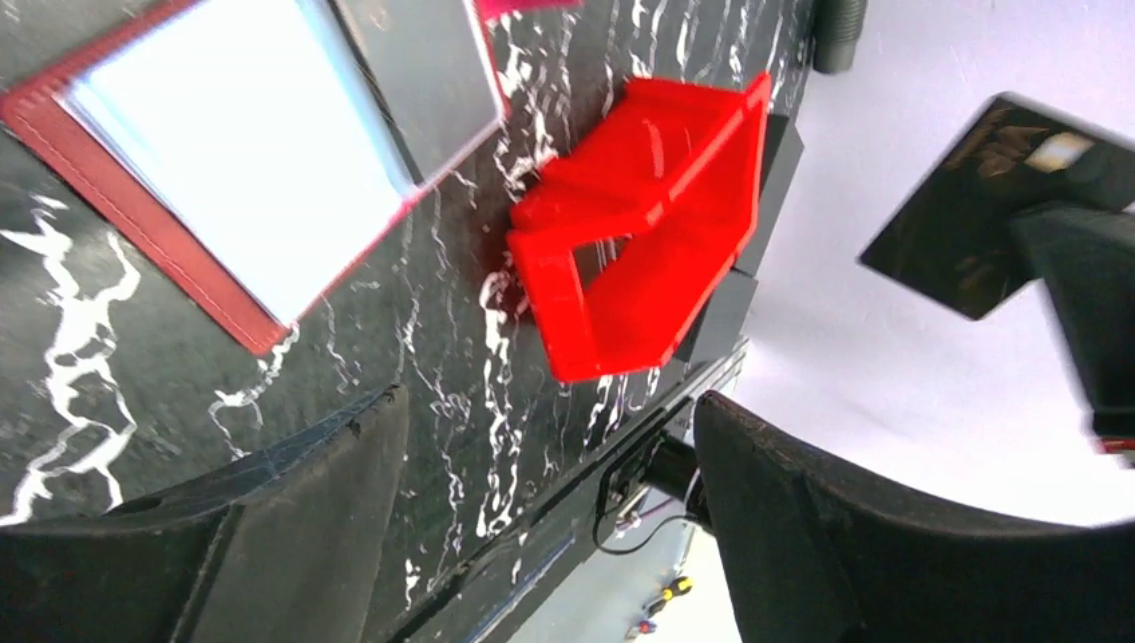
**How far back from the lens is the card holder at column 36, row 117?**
143 mm

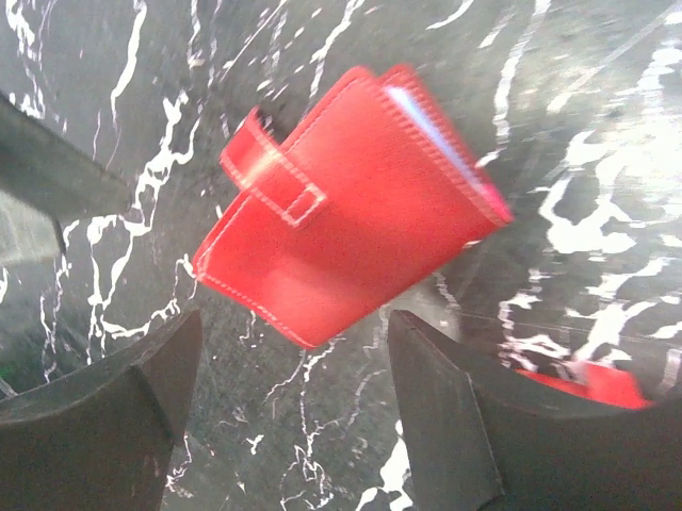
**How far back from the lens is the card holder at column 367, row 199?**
172 mm

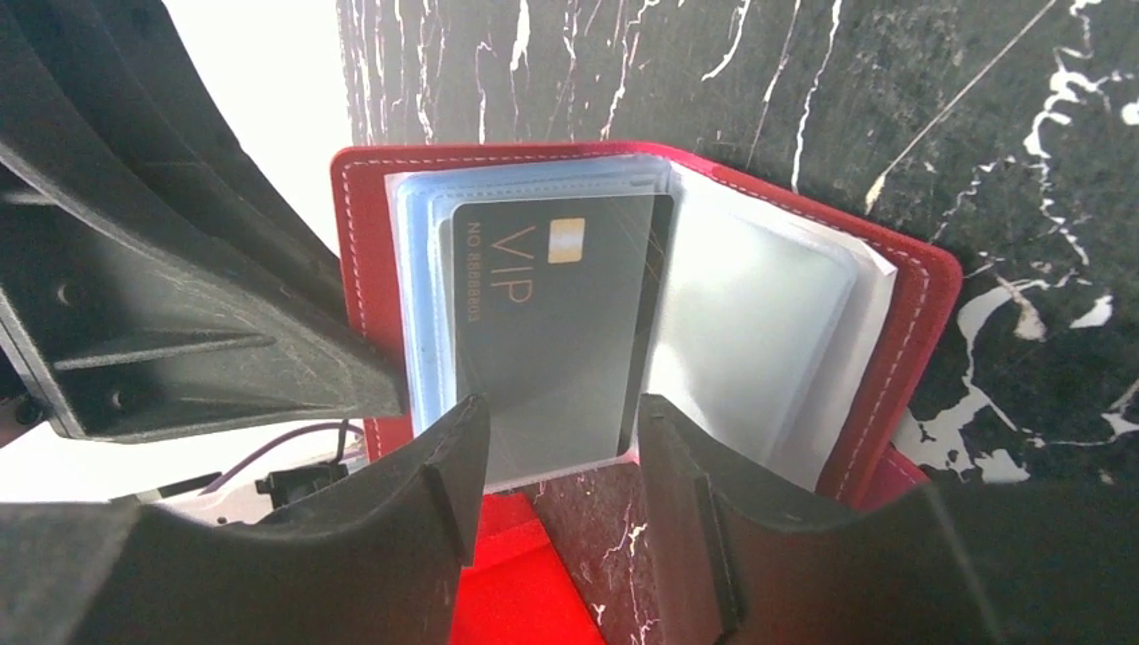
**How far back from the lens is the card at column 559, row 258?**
138 mm

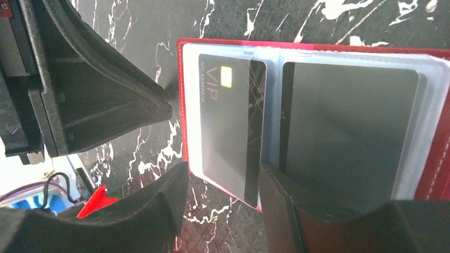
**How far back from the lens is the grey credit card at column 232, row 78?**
140 mm

